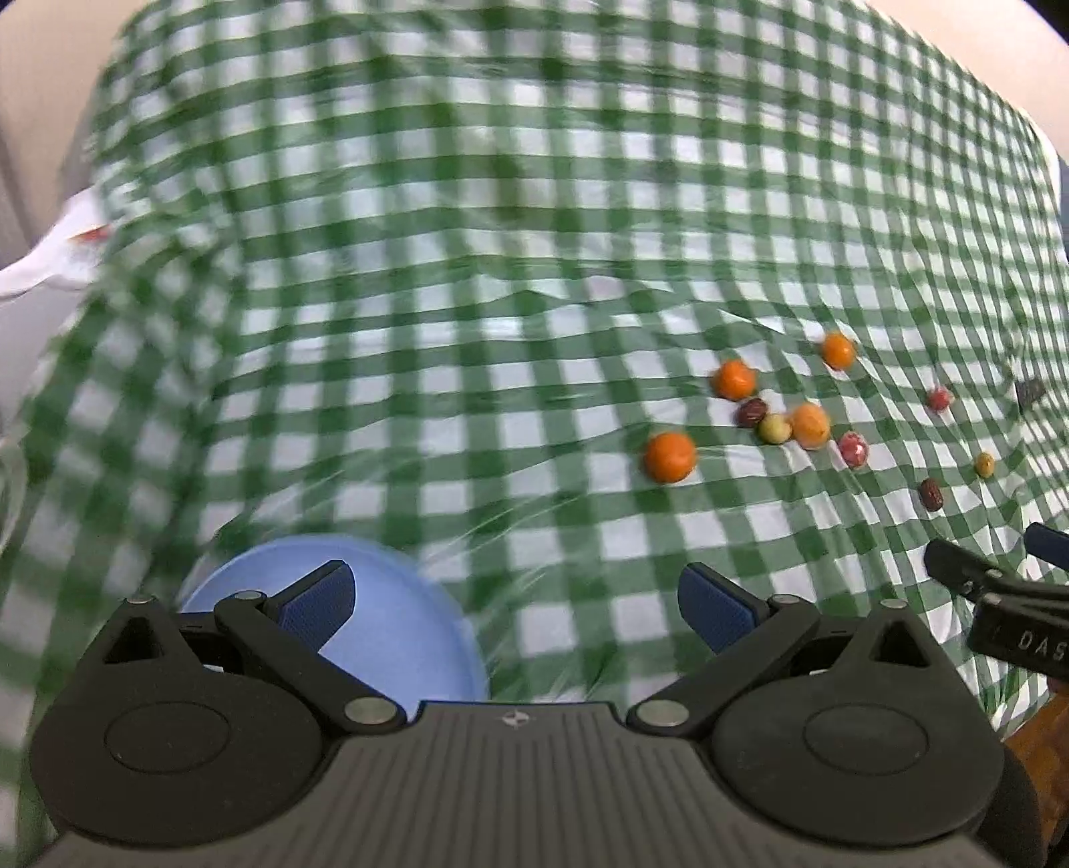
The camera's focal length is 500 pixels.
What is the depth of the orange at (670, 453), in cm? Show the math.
Actual span: about 3.8 cm
Endpoints: (670, 432), (670, 482)
Apparent span = 482 - 432 = 50 px
Depth = focal length * actual span / apparent span = 500 * 3.8 / 50 = 38.0 cm
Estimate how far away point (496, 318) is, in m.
0.466
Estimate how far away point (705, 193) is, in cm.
49.6
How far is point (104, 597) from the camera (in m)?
0.209
